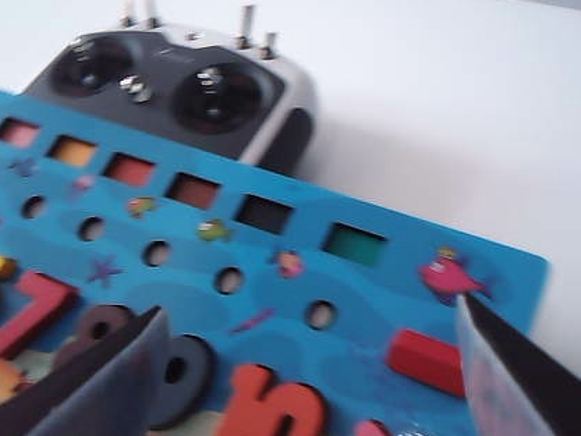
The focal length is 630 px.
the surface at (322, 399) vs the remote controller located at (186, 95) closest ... surface at (322, 399)
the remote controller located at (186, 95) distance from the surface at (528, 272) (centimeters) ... 20
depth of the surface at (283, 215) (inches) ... 11
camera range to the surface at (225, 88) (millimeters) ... 335
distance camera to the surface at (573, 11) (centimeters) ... 44
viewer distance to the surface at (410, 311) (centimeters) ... 24
